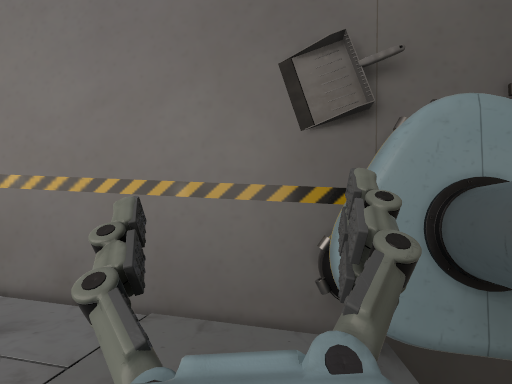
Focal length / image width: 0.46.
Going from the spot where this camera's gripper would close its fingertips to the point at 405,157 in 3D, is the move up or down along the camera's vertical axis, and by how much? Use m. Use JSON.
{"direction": "up", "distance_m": 0.073}

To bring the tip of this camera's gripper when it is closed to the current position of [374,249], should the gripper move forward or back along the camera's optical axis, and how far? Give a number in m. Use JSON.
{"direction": "back", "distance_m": 0.060}

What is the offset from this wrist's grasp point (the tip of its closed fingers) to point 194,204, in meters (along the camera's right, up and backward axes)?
(-0.191, -0.033, -0.637)

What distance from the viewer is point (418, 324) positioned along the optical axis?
0.426m

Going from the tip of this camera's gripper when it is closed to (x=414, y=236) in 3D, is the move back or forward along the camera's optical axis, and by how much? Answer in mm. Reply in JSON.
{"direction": "forward", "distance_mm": 297}

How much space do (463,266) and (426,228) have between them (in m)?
0.076

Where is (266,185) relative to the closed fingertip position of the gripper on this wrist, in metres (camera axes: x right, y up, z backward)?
(0.039, 0.028, -0.609)

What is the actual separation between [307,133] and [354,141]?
142 millimetres

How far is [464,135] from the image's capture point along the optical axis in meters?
0.449

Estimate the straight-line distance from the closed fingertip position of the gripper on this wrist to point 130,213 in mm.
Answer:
61

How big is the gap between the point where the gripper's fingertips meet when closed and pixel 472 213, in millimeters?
387

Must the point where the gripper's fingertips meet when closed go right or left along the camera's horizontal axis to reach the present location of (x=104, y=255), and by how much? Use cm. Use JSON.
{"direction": "left", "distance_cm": 5.6}

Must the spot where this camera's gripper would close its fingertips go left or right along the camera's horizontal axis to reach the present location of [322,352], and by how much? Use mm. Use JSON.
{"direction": "right", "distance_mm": 22}

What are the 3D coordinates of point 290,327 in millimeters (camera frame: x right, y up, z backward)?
(99, -389, -699)

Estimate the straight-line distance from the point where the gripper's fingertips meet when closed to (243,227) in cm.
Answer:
61.5

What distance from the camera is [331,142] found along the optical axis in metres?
0.741

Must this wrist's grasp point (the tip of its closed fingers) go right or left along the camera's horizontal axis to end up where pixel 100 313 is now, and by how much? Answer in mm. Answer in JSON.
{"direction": "left", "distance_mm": 45}

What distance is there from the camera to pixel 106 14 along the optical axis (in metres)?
0.916

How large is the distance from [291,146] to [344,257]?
668mm

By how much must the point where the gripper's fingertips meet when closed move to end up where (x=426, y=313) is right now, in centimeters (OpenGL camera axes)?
(30.6, -20.5, -28.1)
